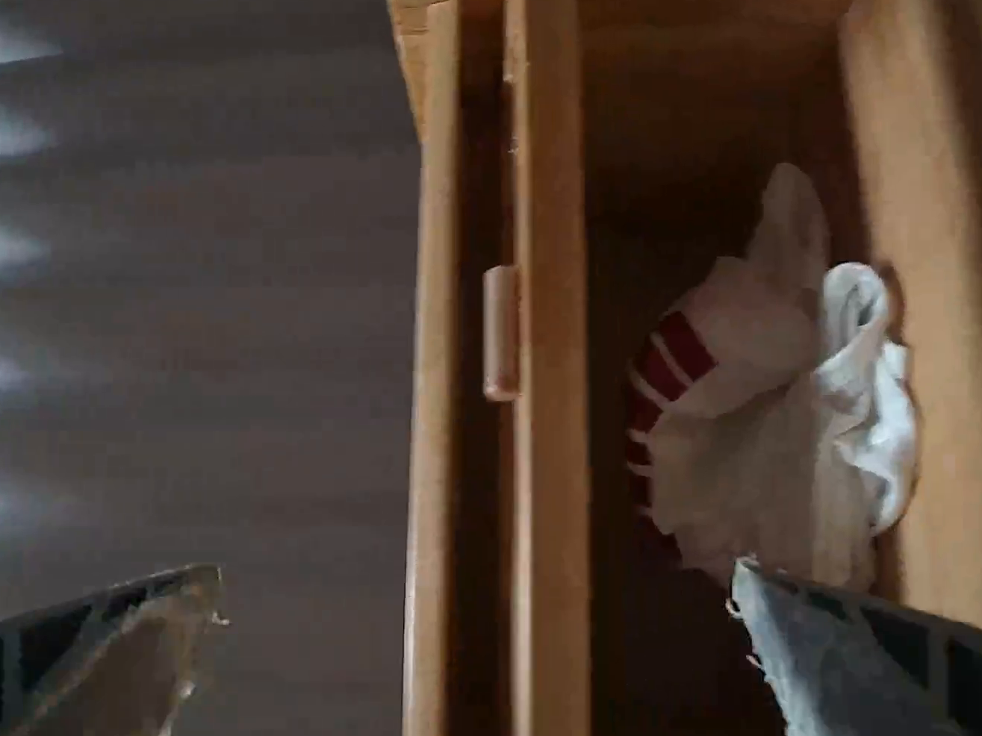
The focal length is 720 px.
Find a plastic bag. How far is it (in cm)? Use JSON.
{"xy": [770, 410], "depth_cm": 35.3}
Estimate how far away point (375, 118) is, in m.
1.21
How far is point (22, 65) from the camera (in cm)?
131.9
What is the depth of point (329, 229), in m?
1.18
